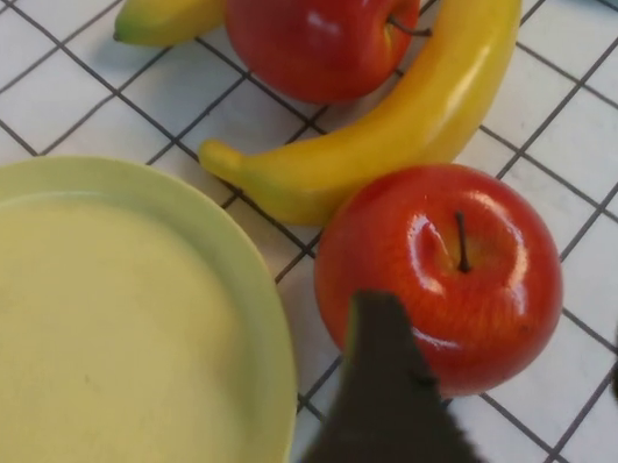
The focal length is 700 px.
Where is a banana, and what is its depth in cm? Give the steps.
Pixel: (423, 125)
Opposite edges: (257, 203), (520, 9)
Apparent span = sqrt((520 - 257)^2 + (203 - 9)^2) = 327 px
Actual span ≈ 13.8 cm
Depth = focal length * actual span / apparent span = 700 * 13.8 / 327 = 29.5 cm
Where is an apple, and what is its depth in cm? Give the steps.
Pixel: (444, 236)
Opposite edges: (329, 222), (554, 326)
Apparent span = sqrt((554 - 329)^2 + (326 - 222)^2) = 248 px
Actual span ≈ 7.8 cm
Depth = focal length * actual span / apparent span = 700 * 7.8 / 248 = 22.0 cm
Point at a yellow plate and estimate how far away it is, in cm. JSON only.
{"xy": [76, 311], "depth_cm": 29.0}
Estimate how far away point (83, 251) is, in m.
0.300
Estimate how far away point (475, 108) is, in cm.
28.0
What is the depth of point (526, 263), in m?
0.220
